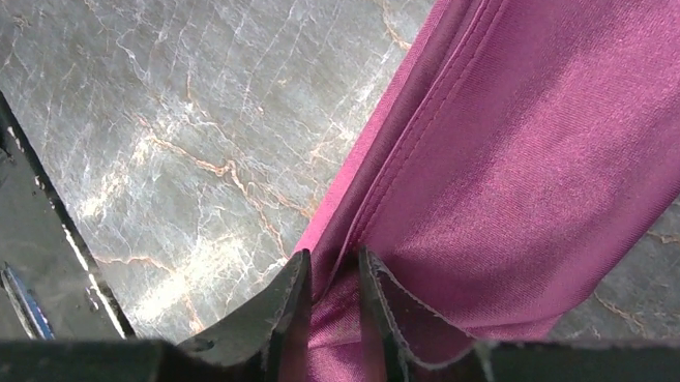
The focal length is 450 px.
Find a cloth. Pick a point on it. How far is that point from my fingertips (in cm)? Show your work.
Where the fingertips would meet: at (334, 260), depth ≈ 15.0 cm
Cloth: at (589, 68), depth ≈ 12.5 cm
Ahead = object depth - fingertip depth = 12.5 - 15.0 = -2.5 cm
Right of the fingertips ≈ 7.2 cm
Down from the fingertips ≈ -5.6 cm
Straight-line distance = √(ahead² + right² + down²) = √((-2.5)² + 7.2² + (-5.6)²) = 9.5 cm
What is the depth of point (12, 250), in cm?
27.4
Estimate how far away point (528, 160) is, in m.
0.135
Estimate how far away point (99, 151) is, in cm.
23.2
